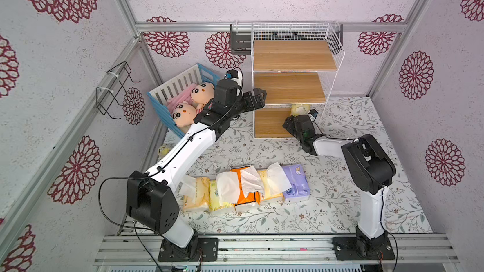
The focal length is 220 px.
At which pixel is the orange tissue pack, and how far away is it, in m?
(251, 187), 0.799 m
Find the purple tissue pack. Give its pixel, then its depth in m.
(300, 188), 0.850 m
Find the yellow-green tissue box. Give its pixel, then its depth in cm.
(223, 190), 82.2 cm
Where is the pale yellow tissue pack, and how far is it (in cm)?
(274, 182), 85.3 cm
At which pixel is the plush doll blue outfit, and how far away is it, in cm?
(205, 93), 102.3 cm
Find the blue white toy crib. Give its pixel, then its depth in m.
(160, 95), 1.005 m
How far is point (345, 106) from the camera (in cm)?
120.1
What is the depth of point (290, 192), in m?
0.829
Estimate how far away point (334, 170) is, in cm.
95.4
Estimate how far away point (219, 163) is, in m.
0.977
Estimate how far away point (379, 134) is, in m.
1.080
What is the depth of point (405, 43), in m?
0.996
